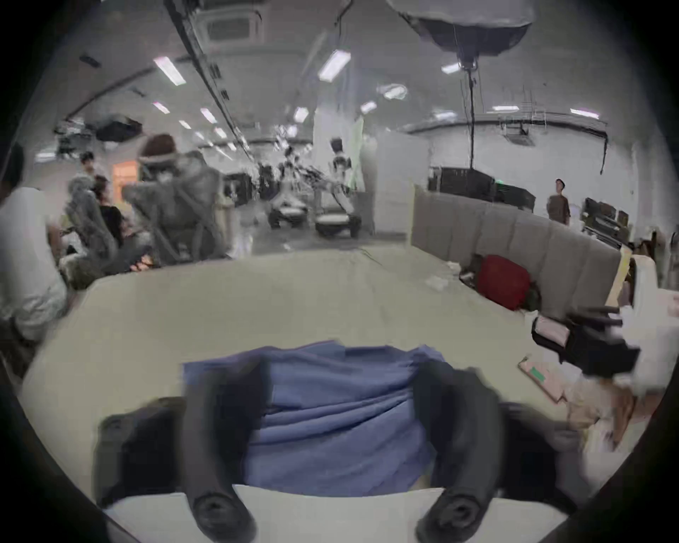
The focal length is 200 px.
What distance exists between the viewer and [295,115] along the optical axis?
551.1 centimetres

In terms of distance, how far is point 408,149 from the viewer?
9.017 ft

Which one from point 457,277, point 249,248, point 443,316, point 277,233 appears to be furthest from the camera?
point 277,233

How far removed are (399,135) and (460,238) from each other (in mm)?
2676

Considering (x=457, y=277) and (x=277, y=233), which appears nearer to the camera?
(x=457, y=277)

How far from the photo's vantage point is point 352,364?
37.6cm

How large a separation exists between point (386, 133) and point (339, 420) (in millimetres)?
3394

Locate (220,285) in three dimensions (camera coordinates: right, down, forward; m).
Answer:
(-0.443, 0.051, 0.661)

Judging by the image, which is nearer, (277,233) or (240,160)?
(277,233)

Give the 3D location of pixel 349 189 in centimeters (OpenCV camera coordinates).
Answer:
(15.3, -132.1, 303.3)

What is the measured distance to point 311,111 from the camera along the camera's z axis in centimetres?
544.0

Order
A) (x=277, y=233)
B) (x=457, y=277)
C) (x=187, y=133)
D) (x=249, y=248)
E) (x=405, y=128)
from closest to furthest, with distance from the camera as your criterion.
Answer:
(x=457, y=277) → (x=249, y=248) → (x=277, y=233) → (x=187, y=133) → (x=405, y=128)

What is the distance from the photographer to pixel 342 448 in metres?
0.22

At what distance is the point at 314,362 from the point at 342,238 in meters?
2.76

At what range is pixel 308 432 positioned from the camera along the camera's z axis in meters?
0.24

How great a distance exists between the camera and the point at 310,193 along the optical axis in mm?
3874

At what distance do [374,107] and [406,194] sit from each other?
5296 millimetres

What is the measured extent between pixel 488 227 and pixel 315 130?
5748 mm

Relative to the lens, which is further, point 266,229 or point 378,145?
point 266,229

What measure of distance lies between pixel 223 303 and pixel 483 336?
0.79 meters

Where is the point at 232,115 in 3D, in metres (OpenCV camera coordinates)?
(-3.848, -5.629, 5.115)

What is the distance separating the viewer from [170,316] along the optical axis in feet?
1.52

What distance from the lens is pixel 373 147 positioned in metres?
2.87
